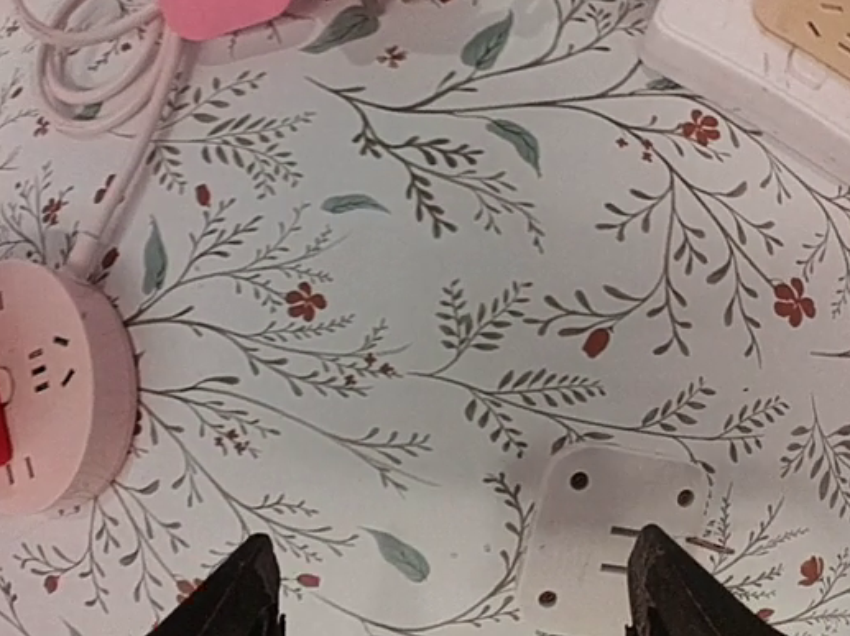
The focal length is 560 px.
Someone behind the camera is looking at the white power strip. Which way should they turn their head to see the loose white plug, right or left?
left
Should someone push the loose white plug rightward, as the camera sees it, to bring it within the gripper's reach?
no
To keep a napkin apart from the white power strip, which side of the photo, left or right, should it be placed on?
left
